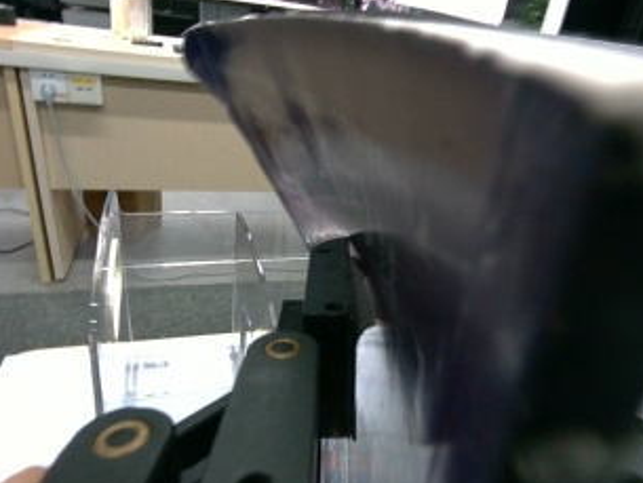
The estimated depth of the spot at pixel (32, 47) from the camera is 4.0 feet.
Looking through the camera, the spot at pixel (34, 148) is about 4.3 feet away.
The camera sees the spot at pixel (123, 131) at a depth of 4.5 feet.
Checking the spot at pixel (201, 249) against the spot at pixel (102, 30), the farther from the camera turns out to be the spot at pixel (102, 30).
Between the spot at pixel (182, 70) and the spot at pixel (79, 446), the more distant from the lens is the spot at pixel (182, 70).
The actual distance between the spot at pixel (34, 148) and the spot at pixel (123, 131) is close to 0.8 feet.
Between the spot at pixel (201, 249) and the spot at pixel (79, 446), the distance is 0.9 feet.
